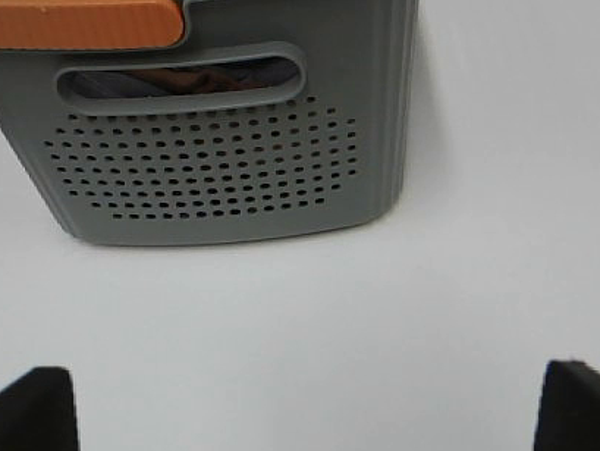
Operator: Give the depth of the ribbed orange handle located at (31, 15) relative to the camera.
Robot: 32.6 cm.
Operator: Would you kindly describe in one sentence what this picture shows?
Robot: A grey plastic basket with small holes in its side and an orange part at the top sits on a plain white surface, with two dark gripper tips at the bottom corners.
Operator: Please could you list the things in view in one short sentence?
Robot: I can see a grey perforated basket with an orange part, some dark material inside it, a white surface and two black gripper tips.
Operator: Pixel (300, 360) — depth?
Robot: 40.8 cm.
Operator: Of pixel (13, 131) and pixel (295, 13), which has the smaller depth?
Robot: Pixel (295, 13).
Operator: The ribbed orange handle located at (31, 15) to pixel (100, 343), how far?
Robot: 19.0 cm.
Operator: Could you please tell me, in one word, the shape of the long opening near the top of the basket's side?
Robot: Oval
